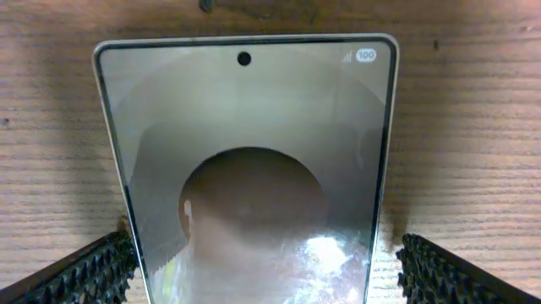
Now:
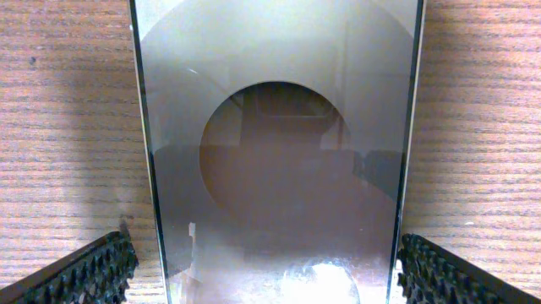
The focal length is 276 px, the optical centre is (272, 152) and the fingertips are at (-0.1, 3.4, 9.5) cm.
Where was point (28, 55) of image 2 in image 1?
[1, 116]
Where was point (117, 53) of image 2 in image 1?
[92, 113]
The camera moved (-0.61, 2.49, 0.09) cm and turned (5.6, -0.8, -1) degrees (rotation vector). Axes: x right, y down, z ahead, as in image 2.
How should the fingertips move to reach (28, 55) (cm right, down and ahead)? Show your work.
Match in image 1: (1, 116)
Lens distortion: small
Corrected for the turn = (1, 116) rotated by (-5.6, 0.8, 1) degrees = (11, 139)
Parallax in y = 139 − 55 = 84 px
Pixels from centre = 139 − 152 = -13 px
Depth = (focal length × move down − pixels from centre × move ahead) / parallax = (276 × 2.49 − (-13) × 0.09) / 84 = (687.24 − (-1.17)) / 84 = 688.41 / 84 = 8.2 cm
Right of the camera ≈ -7.4 cm
Down from the camera ≈ -2.9 cm
Offset = (right, down, depth) − fingertips = (-7.4, -2.9, 8.2) − (-0.1, 3.4, 9.5) = (-7.3, -6.3, -1.3) cm
Between the fingers? no
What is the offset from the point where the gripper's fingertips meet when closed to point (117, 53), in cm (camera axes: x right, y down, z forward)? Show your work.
Match in image 1: (92, 113)
Lens distortion: small
Corrected for the turn = (92, 113) rotated by (-5.6, 0.8, 1) degrees = (100, 137)
Parallax in y = 137 − 53 = 84 px
Pixels from centre = 137 − 152 = -15 px
Depth = (focal length × move down − pixels from centre × move ahead) / parallax = (276 × 2.49 − (-15) × 0.09) / 84 = (687.24 − (-1.35)) / 84 = 688.59 / 84 = 8.2 cm
Right of the camera = (x − centre x) × depth / focal length = (117 − 272) × 8.2 / 276 = -4.6 cm
Down from the camera = (y − centre y) × depth / focal length = (53 − 152) × 8.2 / 276 = -2.9 cm
Offset = (right, down, depth) − fingertips = (-4.6, -2.9, 8.2) − (-0.1, 3.4, 9.5) = (-4.5, -6.3, -1.3) cm
Between the fingers? no
